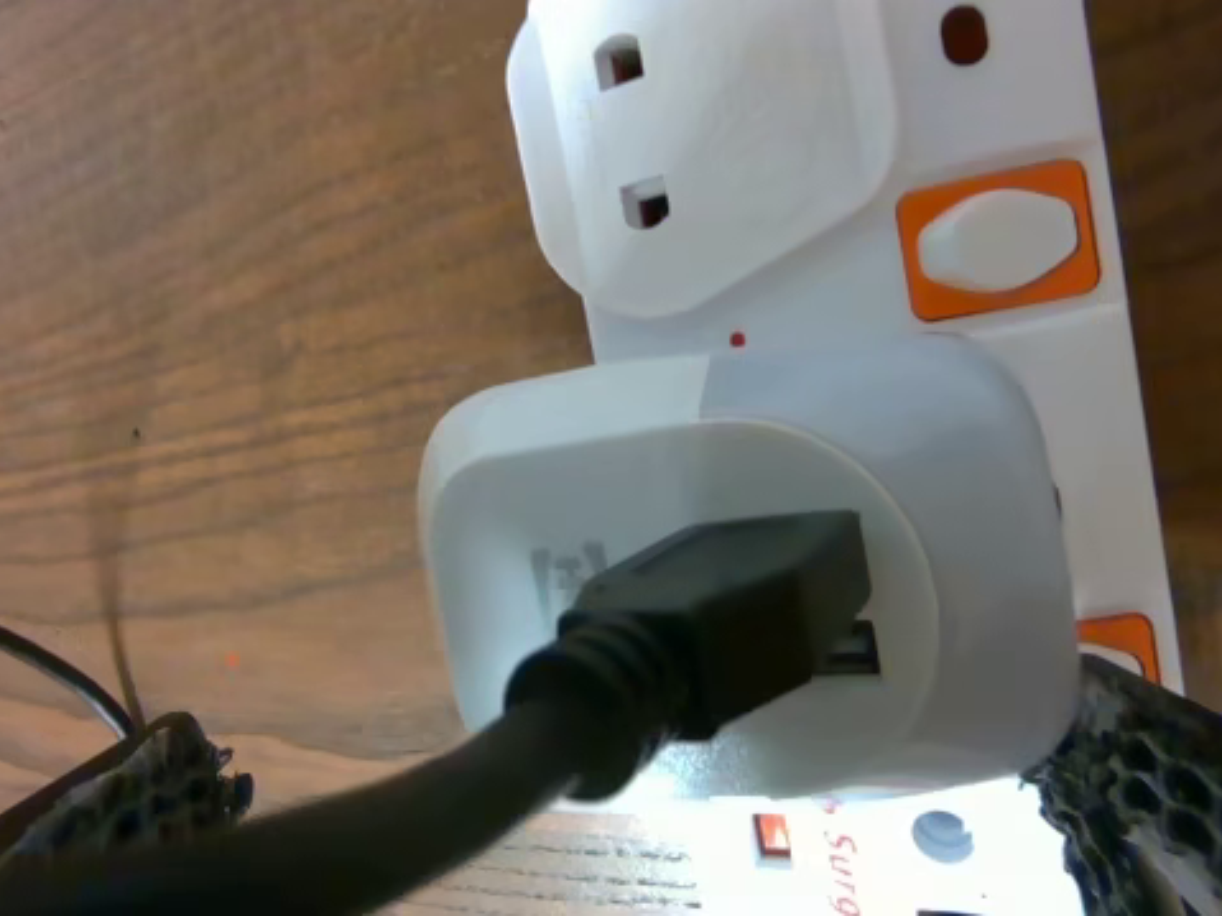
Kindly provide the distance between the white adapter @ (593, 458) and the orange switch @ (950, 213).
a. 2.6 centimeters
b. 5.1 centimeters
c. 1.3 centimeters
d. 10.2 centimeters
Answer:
b
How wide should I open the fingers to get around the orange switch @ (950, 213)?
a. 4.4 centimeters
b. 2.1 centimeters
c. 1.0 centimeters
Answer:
b
